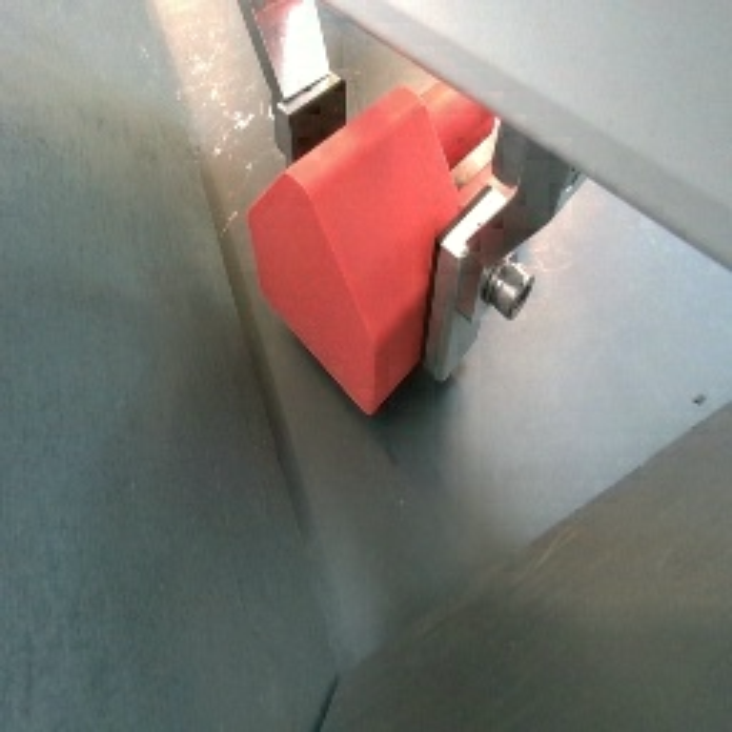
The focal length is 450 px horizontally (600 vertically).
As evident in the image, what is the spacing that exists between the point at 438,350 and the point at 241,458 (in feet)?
0.198

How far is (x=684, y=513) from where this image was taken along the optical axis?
4.02 inches

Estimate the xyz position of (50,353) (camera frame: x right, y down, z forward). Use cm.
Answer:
(-6.6, -0.2, 9.5)

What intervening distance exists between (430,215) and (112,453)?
9.0 cm

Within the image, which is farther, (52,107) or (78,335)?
(52,107)

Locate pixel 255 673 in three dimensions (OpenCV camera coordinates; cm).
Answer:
(-2.1, 4.7, 9.0)

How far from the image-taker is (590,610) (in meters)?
0.090

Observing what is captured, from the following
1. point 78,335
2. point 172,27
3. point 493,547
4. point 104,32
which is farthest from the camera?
point 172,27

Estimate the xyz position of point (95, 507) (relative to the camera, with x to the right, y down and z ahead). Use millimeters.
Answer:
(-50, 20, 85)

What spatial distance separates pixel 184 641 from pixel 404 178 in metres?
0.097

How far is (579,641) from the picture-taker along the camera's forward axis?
84 millimetres

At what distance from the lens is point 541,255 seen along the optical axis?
0.548ft

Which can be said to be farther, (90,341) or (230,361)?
(230,361)

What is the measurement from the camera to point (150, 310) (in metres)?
0.122

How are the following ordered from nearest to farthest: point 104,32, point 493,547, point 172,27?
point 493,547 < point 104,32 < point 172,27

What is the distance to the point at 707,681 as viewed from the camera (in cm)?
6.8

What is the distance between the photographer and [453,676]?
3.59 inches

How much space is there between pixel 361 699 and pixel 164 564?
4.7 cm

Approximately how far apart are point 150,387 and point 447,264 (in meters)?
0.077

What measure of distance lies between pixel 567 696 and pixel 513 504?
55 mm

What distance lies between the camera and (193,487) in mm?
103

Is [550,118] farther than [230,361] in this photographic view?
No

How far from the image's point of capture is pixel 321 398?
0.474 ft
